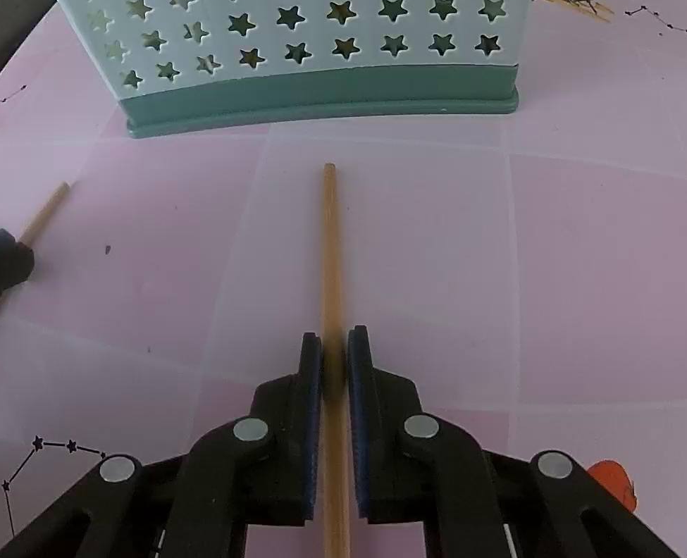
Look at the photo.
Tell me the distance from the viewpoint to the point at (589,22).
19.9 cm.

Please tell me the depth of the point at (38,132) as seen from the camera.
20.0 cm.

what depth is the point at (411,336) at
13.4 cm.

